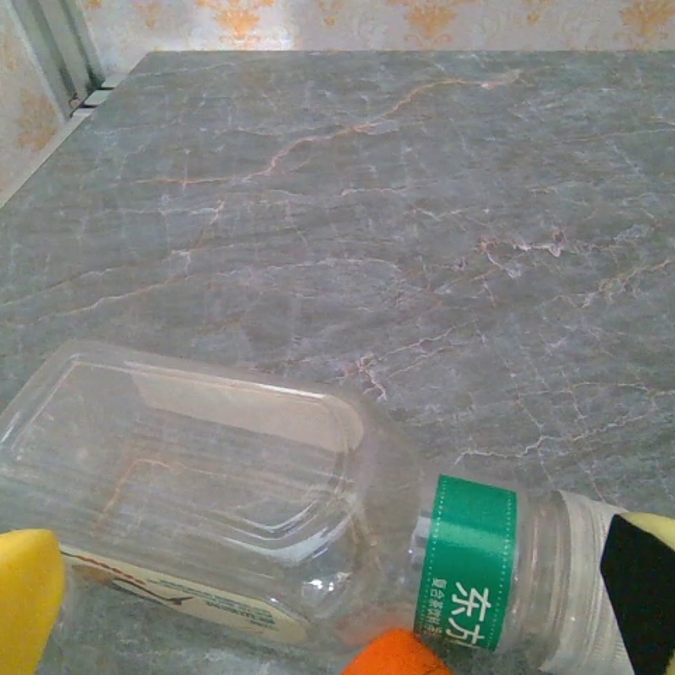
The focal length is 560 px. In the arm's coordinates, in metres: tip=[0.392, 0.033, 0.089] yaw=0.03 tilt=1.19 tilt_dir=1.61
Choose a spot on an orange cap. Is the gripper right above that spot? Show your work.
Orange cap: pixel (397, 653)
Where the gripper would land: (340, 613)
Error right in the image ~ 0.012 m
Error up in the image ~ -0.006 m
Image right, in the arm's axes = (cos(yaw), sin(yaw)) = (cos(0.03), sin(0.03)) = (1.000, 0.030)
Image up, in the arm's axes = (-sin(yaw), cos(yaw)) = (-0.030, 1.000)
Move = error right * image right + error up * image up = 0.012 * (1.000, 0.030) + (-0.006) * (-0.030, 1.000) = (0.012, -0.006) m
New position = tip + move = (0.392, 0.033) + (0.012, -0.006) = (0.404, 0.027) m
Distance to move = sqrt(0.012**2 + (-0.006)**2) = 0.013 m
Lined up (within 0.02 m)? 0.013 < 0.02, so yes
